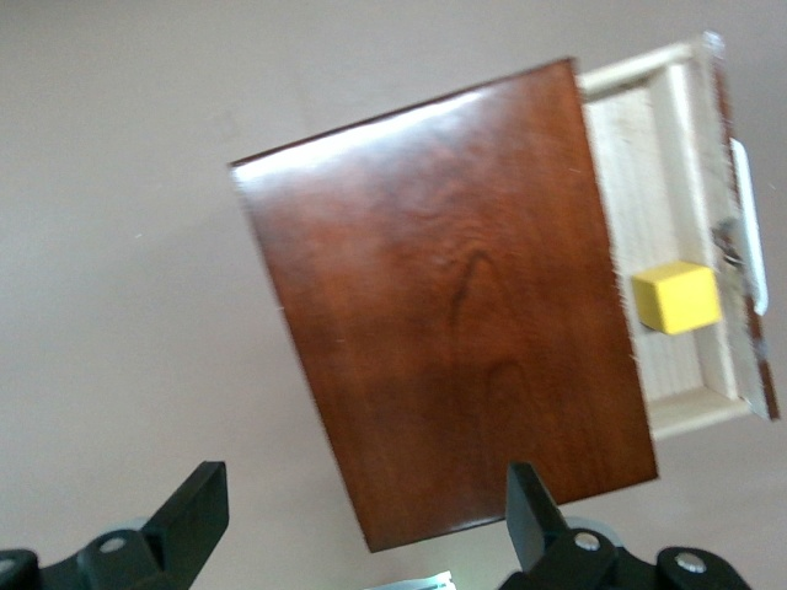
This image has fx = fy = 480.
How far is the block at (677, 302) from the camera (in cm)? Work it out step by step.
Physical size ≈ 6.4 cm
Edges: (669, 263), (684, 332)
Size in the image = √((684 - 669)² + (332 - 263)²) = 71 px
Distance from the camera = focal length · physical size / size in the image = 480 · 6.4 / 71 = 43.3 cm
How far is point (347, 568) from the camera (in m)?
0.66
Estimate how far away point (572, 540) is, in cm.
10.8
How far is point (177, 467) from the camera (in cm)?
63.1
